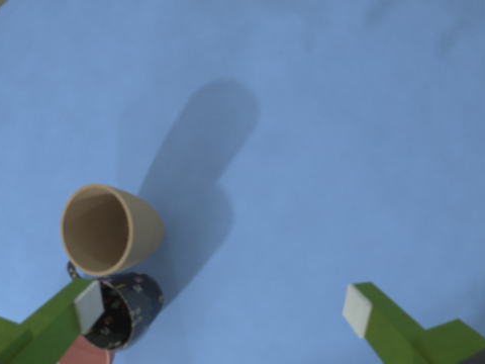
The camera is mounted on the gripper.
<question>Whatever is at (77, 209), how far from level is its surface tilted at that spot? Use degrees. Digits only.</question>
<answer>89</answer>
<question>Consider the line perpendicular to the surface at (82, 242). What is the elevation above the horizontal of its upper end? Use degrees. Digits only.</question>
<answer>2</answer>
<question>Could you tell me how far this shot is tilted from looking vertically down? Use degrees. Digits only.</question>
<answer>10</answer>
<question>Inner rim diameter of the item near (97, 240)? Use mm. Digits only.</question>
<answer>75</answer>
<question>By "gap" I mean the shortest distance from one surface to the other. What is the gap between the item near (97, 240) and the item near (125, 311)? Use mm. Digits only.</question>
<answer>8</answer>
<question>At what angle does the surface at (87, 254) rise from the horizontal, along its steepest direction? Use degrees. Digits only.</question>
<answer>88</answer>
